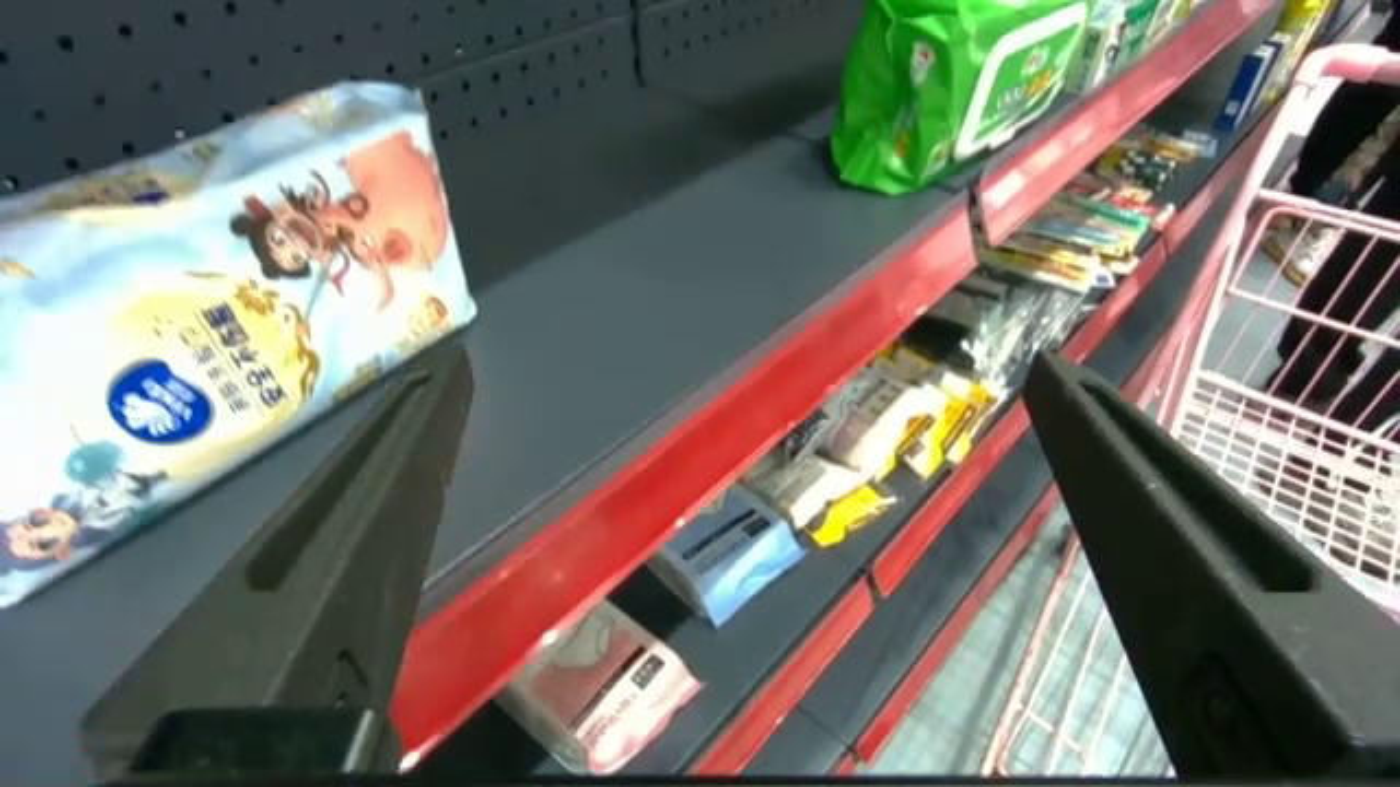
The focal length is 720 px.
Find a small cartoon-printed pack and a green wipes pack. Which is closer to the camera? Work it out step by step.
Small cartoon-printed pack: at (230, 272), depth ≈ 25.6 cm
Green wipes pack: at (959, 62), depth ≈ 38.6 cm
Depths: 25.6 < 38.6
Closer: small cartoon-printed pack
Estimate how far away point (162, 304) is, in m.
0.247
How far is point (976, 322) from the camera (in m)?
0.911
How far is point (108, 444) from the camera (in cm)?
24.7
